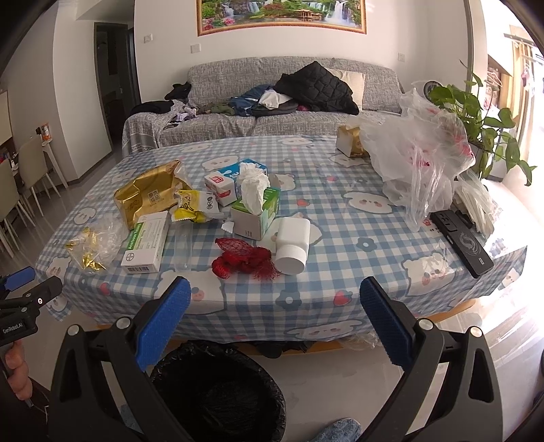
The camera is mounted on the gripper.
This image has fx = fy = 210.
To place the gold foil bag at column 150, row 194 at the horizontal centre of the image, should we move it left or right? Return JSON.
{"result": "right"}
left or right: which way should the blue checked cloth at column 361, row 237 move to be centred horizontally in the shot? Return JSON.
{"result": "left"}
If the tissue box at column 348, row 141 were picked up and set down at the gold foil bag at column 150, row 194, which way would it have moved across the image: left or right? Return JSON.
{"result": "left"}
